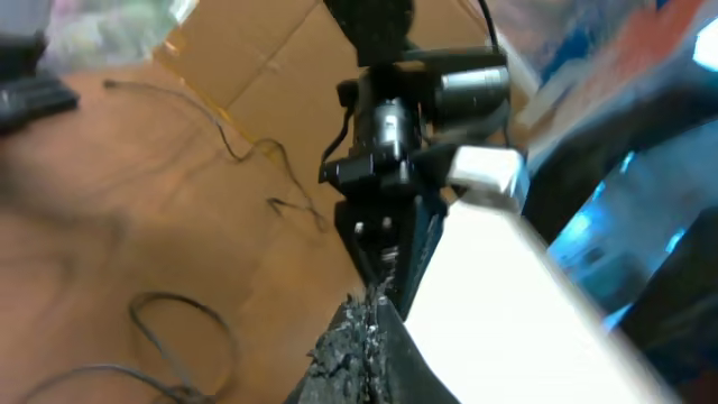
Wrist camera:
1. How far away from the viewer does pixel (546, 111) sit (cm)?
91.2 cm
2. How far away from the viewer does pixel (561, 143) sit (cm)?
93.9 cm
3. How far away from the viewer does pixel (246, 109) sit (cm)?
93.3 cm
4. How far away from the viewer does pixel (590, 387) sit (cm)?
46.2 cm
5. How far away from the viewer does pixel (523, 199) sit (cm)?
22.6 cm
